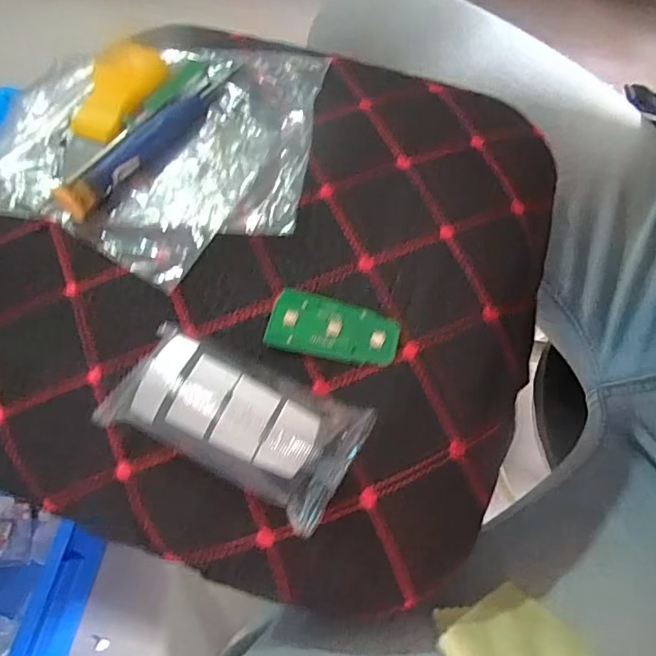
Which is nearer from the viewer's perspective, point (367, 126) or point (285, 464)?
point (285, 464)

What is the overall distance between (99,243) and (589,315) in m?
0.333

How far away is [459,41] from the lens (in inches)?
41.87

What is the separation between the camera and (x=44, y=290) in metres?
0.220

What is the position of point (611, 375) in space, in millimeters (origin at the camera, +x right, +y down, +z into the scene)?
(206, 35, 352)

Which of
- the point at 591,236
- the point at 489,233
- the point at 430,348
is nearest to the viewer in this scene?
the point at 430,348

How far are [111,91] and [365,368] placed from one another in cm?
19.2

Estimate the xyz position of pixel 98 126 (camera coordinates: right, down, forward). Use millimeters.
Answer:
(-115, -101, 244)

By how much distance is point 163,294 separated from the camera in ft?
0.692

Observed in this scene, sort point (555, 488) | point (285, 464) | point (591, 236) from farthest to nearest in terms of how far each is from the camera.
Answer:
1. point (591, 236)
2. point (555, 488)
3. point (285, 464)

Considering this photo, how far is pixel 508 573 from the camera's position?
0.766ft

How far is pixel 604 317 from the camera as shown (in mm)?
359

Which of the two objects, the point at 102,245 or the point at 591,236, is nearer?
the point at 102,245

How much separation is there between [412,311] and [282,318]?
5.6 cm

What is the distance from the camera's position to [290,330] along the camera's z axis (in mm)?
203

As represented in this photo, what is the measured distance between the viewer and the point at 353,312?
0.678 feet

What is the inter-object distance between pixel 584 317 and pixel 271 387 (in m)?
0.284

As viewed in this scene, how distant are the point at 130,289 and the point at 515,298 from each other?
0.569ft

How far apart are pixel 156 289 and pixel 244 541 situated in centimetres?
11.0

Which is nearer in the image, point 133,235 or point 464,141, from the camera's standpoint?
point 133,235

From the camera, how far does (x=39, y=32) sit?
104.6 centimetres

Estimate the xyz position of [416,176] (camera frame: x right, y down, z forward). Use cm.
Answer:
(4.3, -7.4, 23.7)

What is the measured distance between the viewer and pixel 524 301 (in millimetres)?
224
